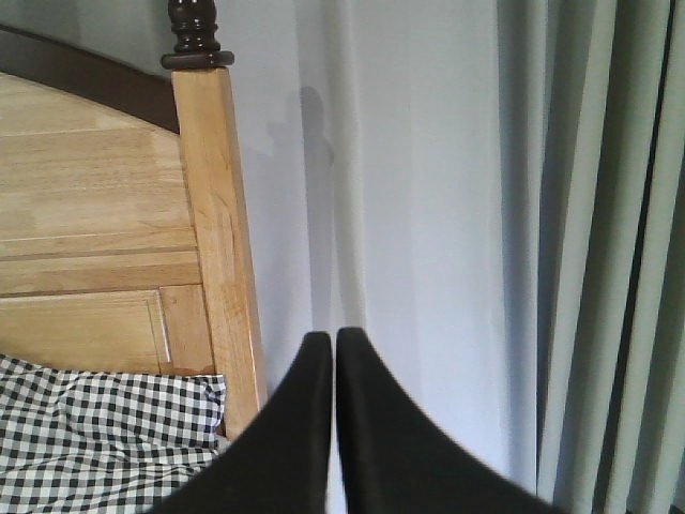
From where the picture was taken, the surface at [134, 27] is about 81 cm away.
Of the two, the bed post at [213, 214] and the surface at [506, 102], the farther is the surface at [506, 102].
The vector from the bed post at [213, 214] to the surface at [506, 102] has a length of 49 cm.
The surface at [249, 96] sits 82 cm from the camera.
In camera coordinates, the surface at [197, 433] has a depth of 78 cm.
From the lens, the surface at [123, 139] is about 71 cm away.
